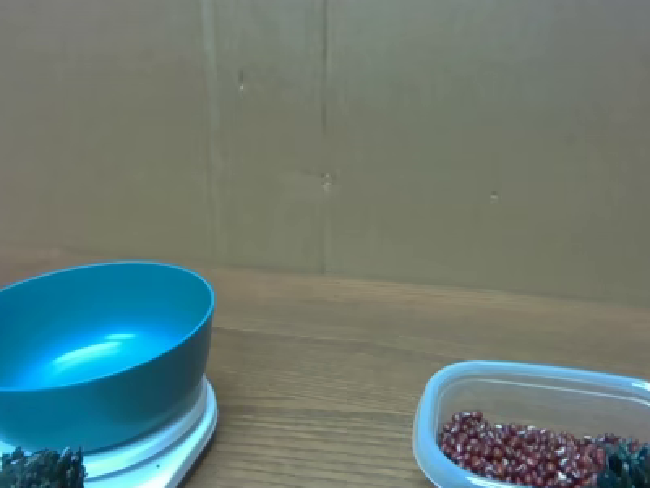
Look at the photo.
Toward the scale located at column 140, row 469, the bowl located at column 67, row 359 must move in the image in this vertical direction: down.
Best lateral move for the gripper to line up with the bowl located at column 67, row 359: left.
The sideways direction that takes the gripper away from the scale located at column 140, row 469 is right.
